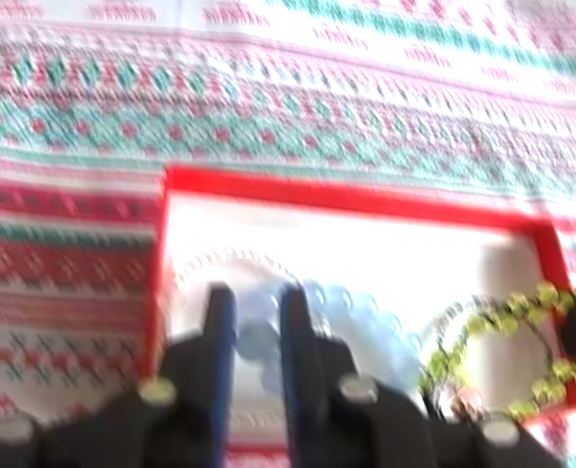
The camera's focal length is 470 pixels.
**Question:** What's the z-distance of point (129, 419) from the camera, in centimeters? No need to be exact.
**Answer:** 7 cm

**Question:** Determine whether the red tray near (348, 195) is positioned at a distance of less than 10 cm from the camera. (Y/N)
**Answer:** N

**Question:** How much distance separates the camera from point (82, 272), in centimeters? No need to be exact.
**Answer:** 18 cm

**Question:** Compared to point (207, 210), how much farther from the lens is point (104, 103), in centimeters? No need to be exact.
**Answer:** 4 cm

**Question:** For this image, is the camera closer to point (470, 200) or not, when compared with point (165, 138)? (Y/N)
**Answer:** N

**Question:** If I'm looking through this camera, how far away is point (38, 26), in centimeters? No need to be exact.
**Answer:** 21 cm

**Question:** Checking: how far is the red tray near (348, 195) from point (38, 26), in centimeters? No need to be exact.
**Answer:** 19 cm

